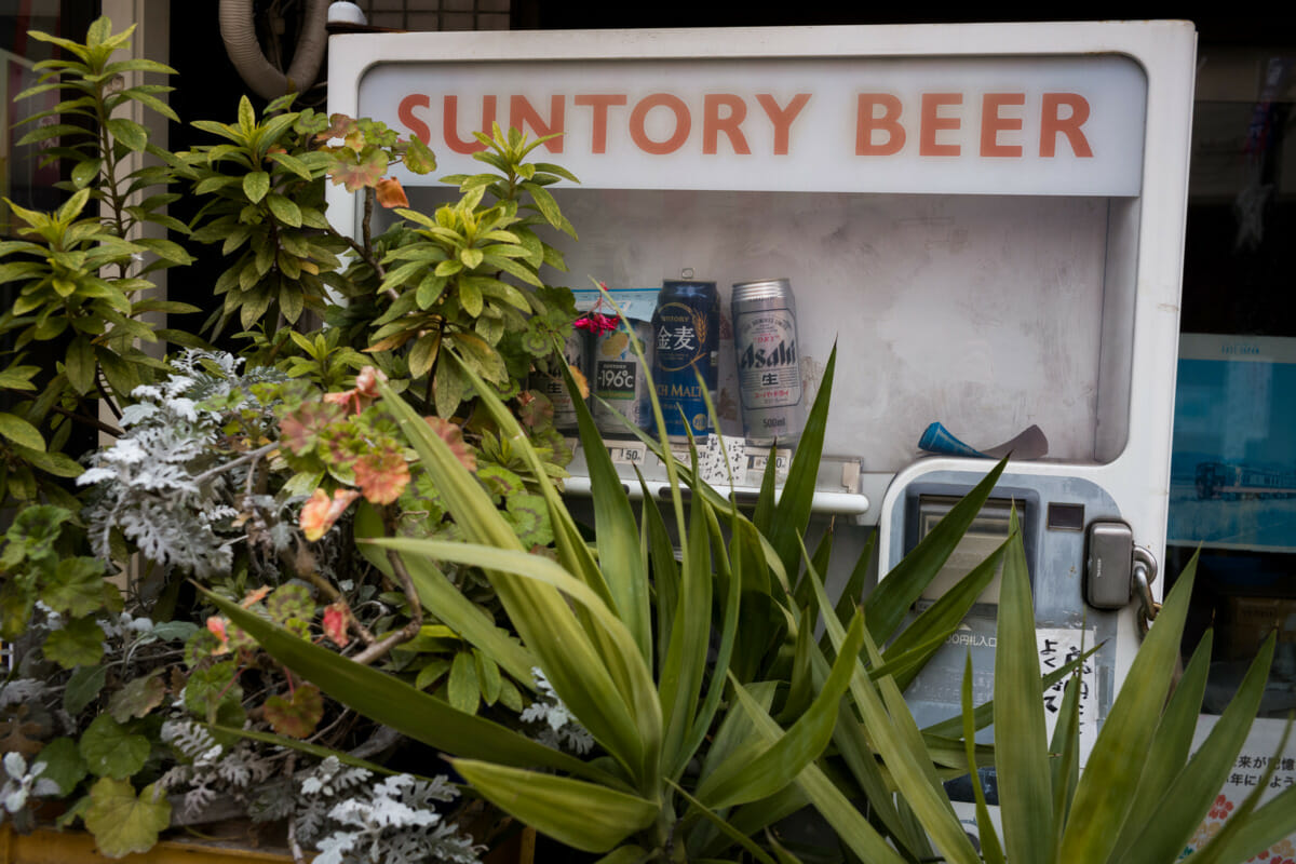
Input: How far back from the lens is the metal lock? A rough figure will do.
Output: It's 1.2 m away.
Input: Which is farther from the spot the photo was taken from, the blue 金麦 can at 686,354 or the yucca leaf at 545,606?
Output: That's the blue 金麦 can.
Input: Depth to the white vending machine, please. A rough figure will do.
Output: I'd estimate 1.4 m.
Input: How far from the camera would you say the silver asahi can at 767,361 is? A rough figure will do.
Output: Depth: 1.3 m.
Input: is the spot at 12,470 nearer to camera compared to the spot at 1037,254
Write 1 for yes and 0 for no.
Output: 1
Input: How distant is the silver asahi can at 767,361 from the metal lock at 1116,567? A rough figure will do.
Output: roughly 0.4 m
